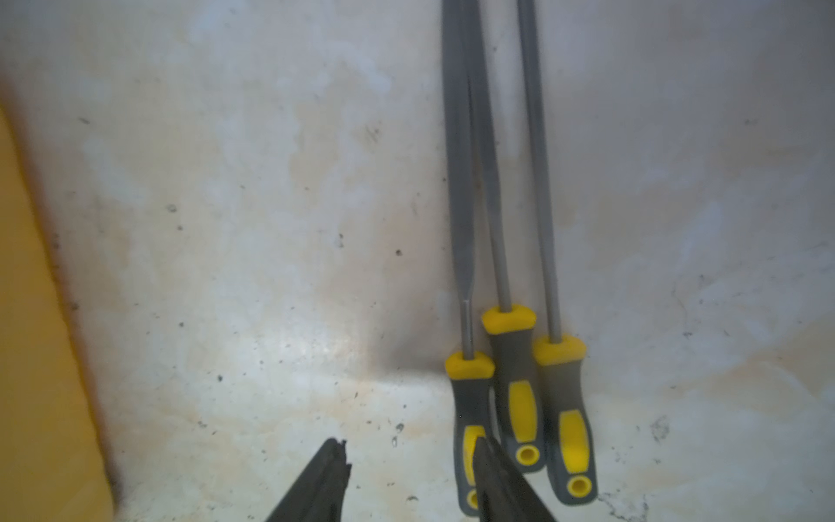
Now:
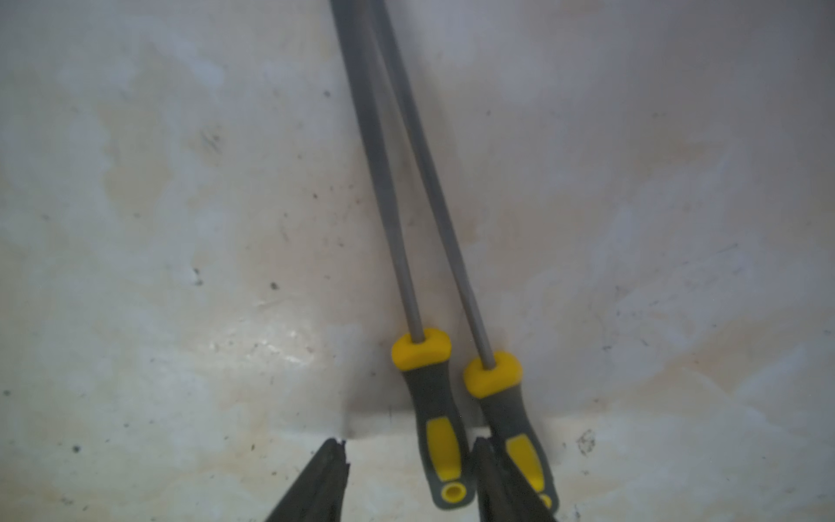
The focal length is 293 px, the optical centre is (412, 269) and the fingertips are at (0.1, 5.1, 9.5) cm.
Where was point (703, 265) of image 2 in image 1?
[789, 261]
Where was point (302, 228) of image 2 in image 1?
[429, 205]
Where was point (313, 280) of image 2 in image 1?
[431, 250]
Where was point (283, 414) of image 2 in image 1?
[386, 367]
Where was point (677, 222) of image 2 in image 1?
[763, 220]
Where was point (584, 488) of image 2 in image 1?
[654, 477]
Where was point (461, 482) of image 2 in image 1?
[535, 444]
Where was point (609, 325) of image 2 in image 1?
[691, 312]
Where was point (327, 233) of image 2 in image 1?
[448, 211]
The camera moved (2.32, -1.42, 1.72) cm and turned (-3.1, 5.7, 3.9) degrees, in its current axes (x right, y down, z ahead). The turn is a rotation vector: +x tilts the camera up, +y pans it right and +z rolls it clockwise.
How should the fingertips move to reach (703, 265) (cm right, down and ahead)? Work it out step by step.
Match in image 1: (789, 261)
Lens distortion: small
With the camera's turn undone = (789, 261) rotated by (3.1, -5.7, -3.9) degrees = (720, 225)
Parallax in y = 225 - 265 = -40 px
Pixels from centre = 225 - 269 = -44 px
Depth = (focal length × move down - pixels from centre × move ahead) / parallax = (293 × (-1.42) - (-44) × 1.72) / (-40) = (-416.06 - (-75.68)) / (-40) = -340.38 / (-40) = 8.5 cm
Right of the camera = (x - centre x) × depth / focal length = (703 - 412) × 8.5 / 293 = 8.4 cm
Down from the camera = (y - centre y) × depth / focal length = (265 - 269) × 8.5 / 293 = -0.1 cm
Offset = (right, down, depth) - fingertips = (8.4, -0.1, 8.5) - (0.1, 5.1, 9.5) = (8.3, -5.2, -1.0) cm
Is that point where the fingertips would close? no
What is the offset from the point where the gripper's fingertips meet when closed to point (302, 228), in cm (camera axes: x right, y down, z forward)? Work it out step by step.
Match in image 1: (429, 205)
Lens distortion: small
With the camera's turn undone = (429, 205) rotated by (3.1, -5.7, -3.9) degrees = (395, 188)
Parallax in x = 395 - 302 = 93 px
Pixels from centre = 395 - 412 = -17 px
Depth = (focal length × move right - pixels from centre × move ahead) / parallax = (293 × 2.32 - (-17) × 1.72) / 93 = (679.76 - (-29.24)) / 93 = 709 / 93 = 7.6 cm
Right of the camera = (x - centre x) × depth / focal length = (302 - 412) × 7.6 / 293 = -2.9 cm
Down from the camera = (y - centre y) × depth / focal length = (228 - 269) × 7.6 / 293 = -1.1 cm
Offset = (right, down, depth) - fingertips = (-2.9, -1.1, 7.6) - (0.1, 5.1, 9.5) = (-3.0, -6.2, -1.9) cm
Is that point where the fingertips would close? no
